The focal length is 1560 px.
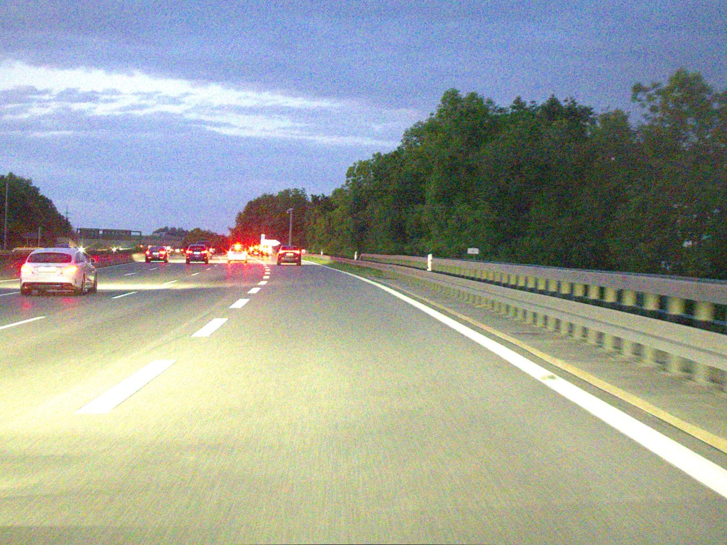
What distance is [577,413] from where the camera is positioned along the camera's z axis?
1444 centimetres

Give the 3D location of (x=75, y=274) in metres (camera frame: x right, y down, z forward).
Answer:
(-8.23, 0.08, 44.49)

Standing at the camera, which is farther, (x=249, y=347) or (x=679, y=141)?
(x=679, y=141)

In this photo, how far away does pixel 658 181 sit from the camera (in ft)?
234

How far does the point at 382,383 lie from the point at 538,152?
5800 centimetres

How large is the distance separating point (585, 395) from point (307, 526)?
8.00 m

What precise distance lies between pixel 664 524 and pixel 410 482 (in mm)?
1968

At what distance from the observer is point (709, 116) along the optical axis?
72429 millimetres

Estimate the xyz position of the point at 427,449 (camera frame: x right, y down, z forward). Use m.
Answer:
(0.49, 1.33, 11.79)

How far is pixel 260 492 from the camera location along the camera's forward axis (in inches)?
380

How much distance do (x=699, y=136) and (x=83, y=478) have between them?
62.9 m

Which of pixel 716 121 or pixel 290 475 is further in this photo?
pixel 716 121

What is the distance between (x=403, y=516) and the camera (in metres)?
8.87

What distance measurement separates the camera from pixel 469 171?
260ft

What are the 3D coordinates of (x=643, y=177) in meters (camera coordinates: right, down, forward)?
(13.49, -4.56, 75.06)

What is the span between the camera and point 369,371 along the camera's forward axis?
18841 millimetres

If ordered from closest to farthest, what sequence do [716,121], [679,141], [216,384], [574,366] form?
[216,384], [574,366], [679,141], [716,121]

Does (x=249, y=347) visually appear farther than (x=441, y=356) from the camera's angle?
Yes

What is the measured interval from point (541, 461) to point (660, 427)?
2499mm

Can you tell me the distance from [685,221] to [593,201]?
467cm

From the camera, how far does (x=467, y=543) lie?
806cm

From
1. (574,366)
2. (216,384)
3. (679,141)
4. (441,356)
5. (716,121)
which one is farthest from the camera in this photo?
(716,121)

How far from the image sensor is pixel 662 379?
17.1m
